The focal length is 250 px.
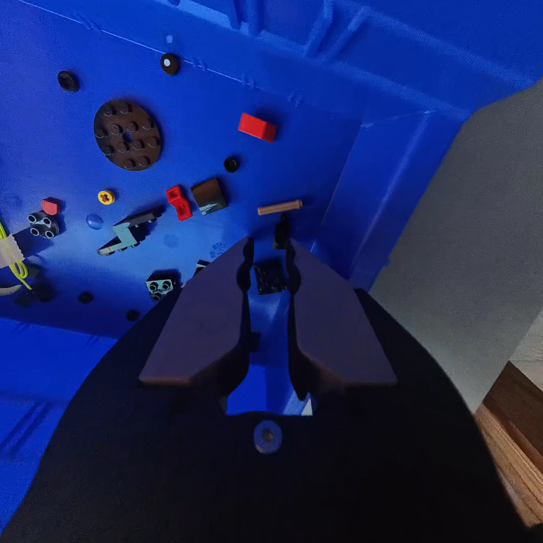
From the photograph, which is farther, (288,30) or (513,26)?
(288,30)

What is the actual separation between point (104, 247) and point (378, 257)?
0.14 meters

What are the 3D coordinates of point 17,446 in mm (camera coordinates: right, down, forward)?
(-127, 87, 127)

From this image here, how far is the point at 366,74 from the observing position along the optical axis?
75 mm

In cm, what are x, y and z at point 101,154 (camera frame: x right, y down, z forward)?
(-8.9, -6.2, 12.7)

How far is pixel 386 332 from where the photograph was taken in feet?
0.26

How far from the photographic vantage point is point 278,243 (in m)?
0.15

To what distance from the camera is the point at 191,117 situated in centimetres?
12.1

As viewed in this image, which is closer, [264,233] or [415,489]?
[415,489]

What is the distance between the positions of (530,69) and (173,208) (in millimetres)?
146

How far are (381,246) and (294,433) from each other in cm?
8.3

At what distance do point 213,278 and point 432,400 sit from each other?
7.8 cm

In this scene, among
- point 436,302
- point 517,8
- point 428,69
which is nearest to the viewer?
point 517,8

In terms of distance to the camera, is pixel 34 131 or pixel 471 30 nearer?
pixel 471 30

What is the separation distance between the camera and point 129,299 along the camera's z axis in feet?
0.56

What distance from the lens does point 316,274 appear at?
0.336 feet

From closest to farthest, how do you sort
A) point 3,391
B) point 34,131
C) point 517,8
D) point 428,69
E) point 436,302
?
point 517,8 → point 428,69 → point 34,131 → point 3,391 → point 436,302

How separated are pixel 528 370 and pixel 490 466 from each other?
193.7 cm

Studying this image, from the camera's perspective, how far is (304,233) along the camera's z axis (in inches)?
6.01

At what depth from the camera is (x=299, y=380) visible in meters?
0.08

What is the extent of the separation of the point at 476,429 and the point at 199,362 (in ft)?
0.22

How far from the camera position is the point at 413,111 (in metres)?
0.09

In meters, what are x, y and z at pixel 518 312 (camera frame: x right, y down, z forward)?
(0.187, 0.030, 0.191)
